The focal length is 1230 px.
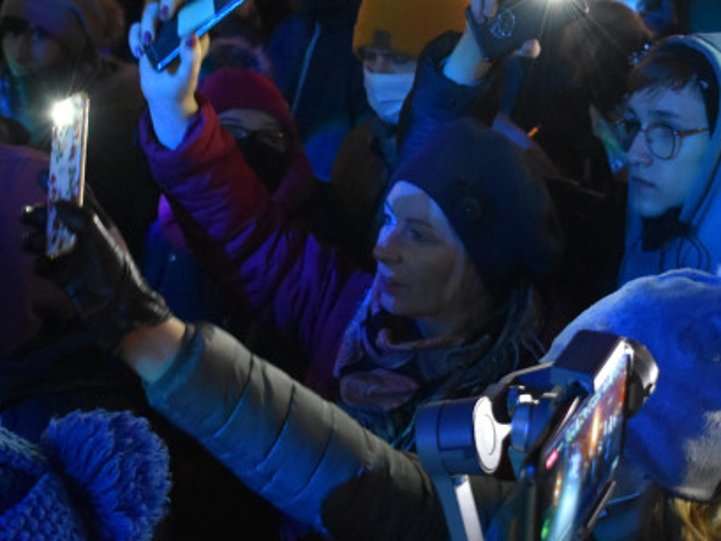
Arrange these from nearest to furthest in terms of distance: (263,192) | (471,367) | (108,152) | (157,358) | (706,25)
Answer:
(157,358) → (471,367) → (263,192) → (108,152) → (706,25)

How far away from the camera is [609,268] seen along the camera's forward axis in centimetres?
318

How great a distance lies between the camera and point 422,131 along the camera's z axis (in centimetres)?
341

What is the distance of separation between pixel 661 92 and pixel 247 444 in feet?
5.31

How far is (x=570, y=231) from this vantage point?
10.4ft

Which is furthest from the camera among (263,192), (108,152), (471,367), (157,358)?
(108,152)

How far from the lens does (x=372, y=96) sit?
4.00 m

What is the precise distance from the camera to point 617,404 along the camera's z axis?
1147mm

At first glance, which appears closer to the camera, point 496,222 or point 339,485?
point 339,485

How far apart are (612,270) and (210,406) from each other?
5.39ft

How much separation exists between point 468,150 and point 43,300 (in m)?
0.93

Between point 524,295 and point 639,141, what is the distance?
22.9 inches

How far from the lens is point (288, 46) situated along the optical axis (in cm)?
523

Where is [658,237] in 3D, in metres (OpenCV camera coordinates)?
(0.75, -0.08, 3.05)

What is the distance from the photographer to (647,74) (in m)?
3.02

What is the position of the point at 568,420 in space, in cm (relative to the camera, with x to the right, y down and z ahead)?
(17, 12, 102)

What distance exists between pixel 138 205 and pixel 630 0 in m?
2.81

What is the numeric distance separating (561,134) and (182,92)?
1.82 m

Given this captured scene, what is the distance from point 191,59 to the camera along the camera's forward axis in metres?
2.77

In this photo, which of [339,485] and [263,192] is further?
[263,192]

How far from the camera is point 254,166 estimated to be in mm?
3548

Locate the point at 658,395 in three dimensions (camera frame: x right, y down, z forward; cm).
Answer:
(45, 19, 184)
